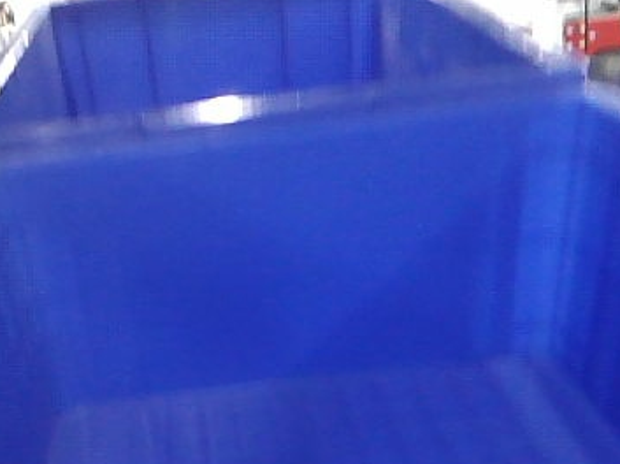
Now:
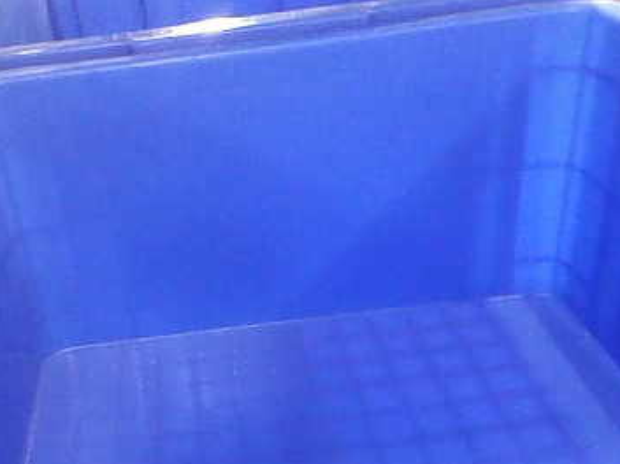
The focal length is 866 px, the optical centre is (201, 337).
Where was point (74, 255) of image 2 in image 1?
[88, 321]
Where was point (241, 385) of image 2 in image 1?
[249, 447]
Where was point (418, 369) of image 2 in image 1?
[420, 433]
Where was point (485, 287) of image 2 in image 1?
[485, 352]
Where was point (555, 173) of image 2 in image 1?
[551, 247]
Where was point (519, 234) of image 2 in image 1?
[516, 302]
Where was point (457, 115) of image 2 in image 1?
[456, 191]
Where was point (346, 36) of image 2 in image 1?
[350, 119]
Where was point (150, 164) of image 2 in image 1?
[162, 236]
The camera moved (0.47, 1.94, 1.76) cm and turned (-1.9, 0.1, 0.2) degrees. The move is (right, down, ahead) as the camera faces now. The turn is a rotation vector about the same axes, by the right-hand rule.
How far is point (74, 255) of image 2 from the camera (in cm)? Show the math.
In image 1: (88, 321)
Lens distortion: small
Corrected for the turn = (88, 321) rotated by (1.9, -0.1, -0.2) degrees = (86, 293)
Disparity in y = 293 − 255 = 38 px
Pixels from centre = 293 − 337 = -44 px
Depth = (focal length × move down − pixels from centre × move ahead) / disparity = (866 × 1.94 − (-44) × 1.76) / 38 = (1680.04 − (-77.44)) / 38 = 1757.48 / 38 = 46.2 cm
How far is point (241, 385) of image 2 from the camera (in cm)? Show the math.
In image 1: (249, 447)
Lens distortion: small
Corrected for the turn = (249, 447) rotated by (1.9, -0.1, -0.2) degrees = (248, 418)
Disparity in y = 418 − 385 = 33 px
Pixels from centre = 418 − 337 = 81 px
Depth = (focal length × move down − pixels from centre × move ahead) / disparity = (866 × 1.94 − 81 × 1.76) / 33 = (1680.04 − 142.56) / 33 = 1537.48 / 33 = 46.6 cm
